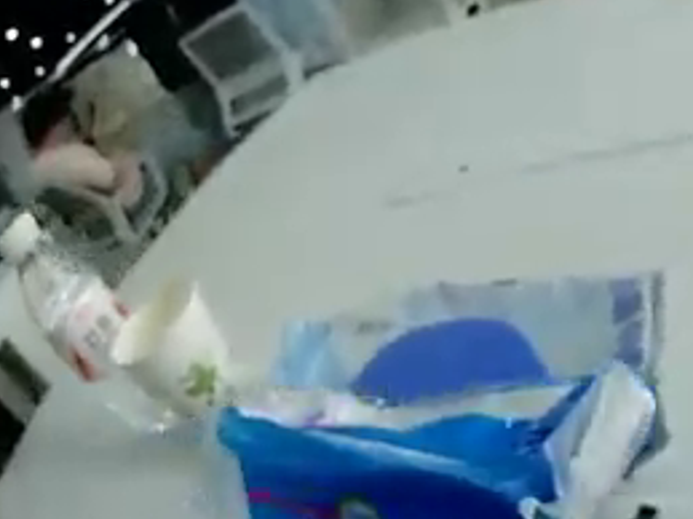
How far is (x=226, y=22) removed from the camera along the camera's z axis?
2.273 metres

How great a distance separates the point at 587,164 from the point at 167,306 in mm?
292

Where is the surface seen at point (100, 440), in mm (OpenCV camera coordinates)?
(-224, 143, 441)

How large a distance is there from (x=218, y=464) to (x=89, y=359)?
0.113 m

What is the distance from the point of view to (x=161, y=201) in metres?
2.686

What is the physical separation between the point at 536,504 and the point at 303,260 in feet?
1.224

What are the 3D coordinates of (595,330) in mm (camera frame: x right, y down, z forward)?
(107, 31, 227)

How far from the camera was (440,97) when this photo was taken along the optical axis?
0.626 metres

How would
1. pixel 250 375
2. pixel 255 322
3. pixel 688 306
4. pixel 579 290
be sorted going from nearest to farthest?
pixel 688 306
pixel 579 290
pixel 250 375
pixel 255 322

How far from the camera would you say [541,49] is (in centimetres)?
60.7

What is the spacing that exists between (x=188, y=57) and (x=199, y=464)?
2.424 m

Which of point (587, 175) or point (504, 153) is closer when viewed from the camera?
point (587, 175)

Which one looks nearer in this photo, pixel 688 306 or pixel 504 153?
pixel 688 306

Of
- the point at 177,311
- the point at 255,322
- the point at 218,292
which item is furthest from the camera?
the point at 218,292

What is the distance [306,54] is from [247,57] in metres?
0.338

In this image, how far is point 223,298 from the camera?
1.634 feet

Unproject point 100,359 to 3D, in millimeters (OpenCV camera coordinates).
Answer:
(-171, 61, 355)

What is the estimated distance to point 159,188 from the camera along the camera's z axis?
2.662 metres

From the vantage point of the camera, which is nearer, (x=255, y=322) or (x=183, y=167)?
(x=255, y=322)

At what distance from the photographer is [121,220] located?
8.279 feet

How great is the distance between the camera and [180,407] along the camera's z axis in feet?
1.074

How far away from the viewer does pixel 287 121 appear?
92.2cm
